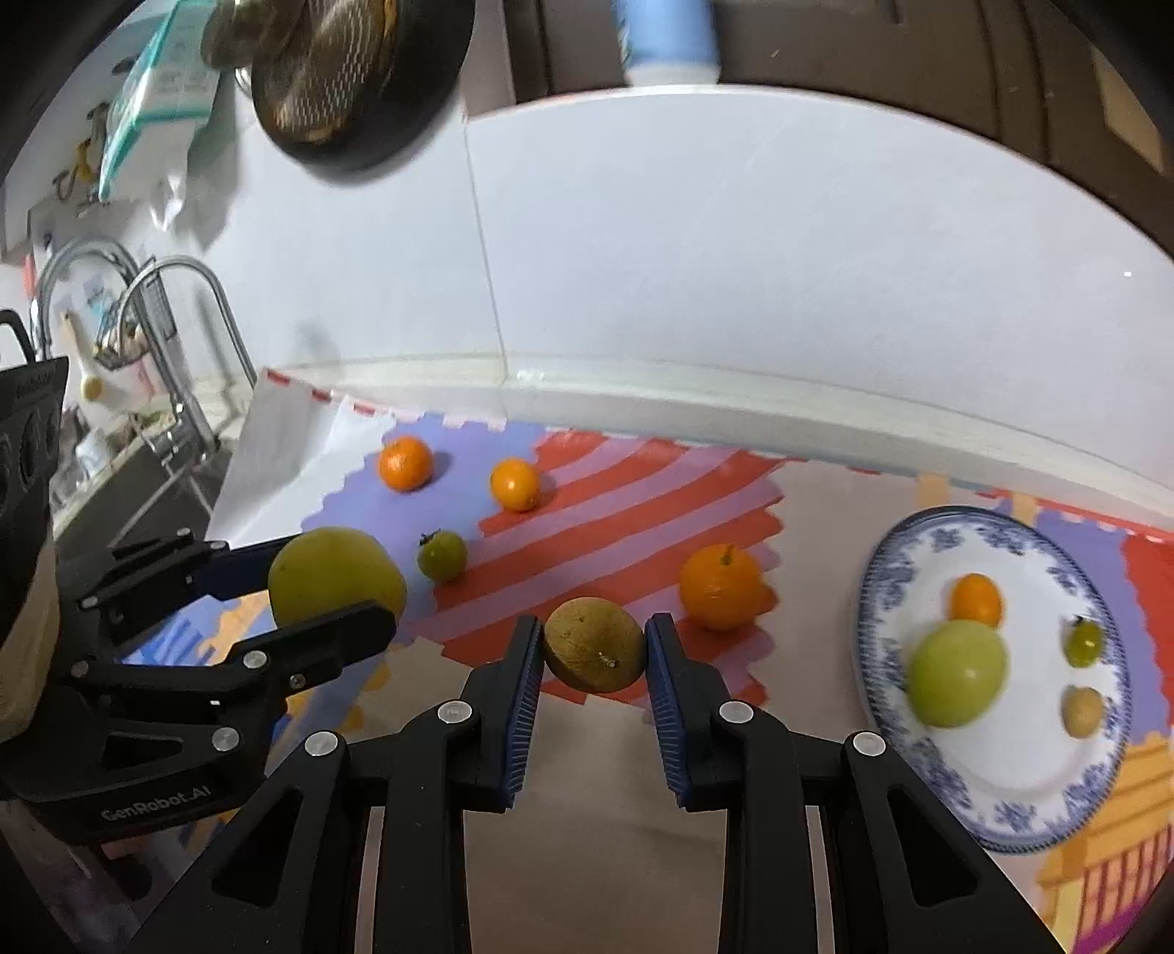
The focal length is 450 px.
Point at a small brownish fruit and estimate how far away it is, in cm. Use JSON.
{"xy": [593, 643], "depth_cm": 10.2}
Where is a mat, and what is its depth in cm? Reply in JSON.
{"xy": [624, 506], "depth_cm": 27.7}
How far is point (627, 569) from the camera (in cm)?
24.0
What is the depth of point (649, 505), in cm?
27.7
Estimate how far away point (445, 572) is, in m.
0.235
